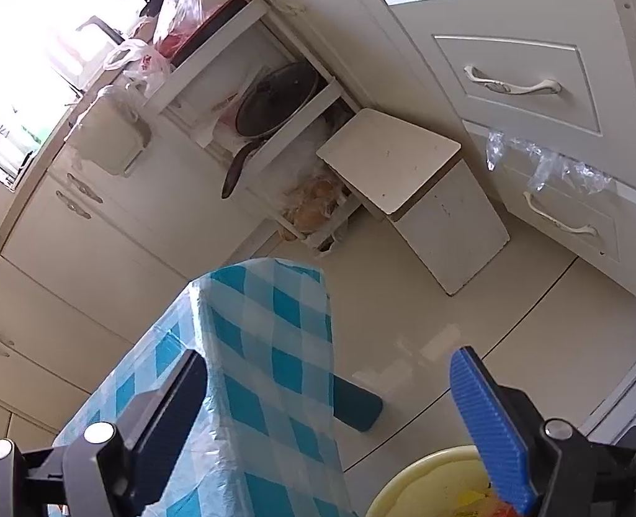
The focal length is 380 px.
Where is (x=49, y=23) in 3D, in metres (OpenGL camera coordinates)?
(-1.158, 0.997, -1.089)

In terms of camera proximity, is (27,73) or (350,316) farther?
(27,73)

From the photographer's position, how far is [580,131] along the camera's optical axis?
29.3 cm

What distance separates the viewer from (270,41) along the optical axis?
93.9cm

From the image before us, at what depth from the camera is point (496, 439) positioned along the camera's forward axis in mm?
77

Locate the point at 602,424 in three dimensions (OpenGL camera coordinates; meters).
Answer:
(0.412, -0.243, -0.403)

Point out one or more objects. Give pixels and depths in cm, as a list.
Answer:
- bin [404,512]: 33.7 cm

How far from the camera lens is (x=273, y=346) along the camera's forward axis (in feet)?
1.677

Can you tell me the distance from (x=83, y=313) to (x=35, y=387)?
502mm

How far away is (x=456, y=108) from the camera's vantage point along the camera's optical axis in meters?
0.504

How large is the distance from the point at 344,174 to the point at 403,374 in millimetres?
403

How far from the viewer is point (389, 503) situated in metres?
0.329

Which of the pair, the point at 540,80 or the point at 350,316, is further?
the point at 350,316

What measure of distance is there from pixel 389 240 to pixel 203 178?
57.9 cm

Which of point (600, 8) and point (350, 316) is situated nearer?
point (600, 8)

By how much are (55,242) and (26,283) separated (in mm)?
217

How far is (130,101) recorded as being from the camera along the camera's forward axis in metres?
0.866

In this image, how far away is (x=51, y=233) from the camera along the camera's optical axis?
39.38 inches
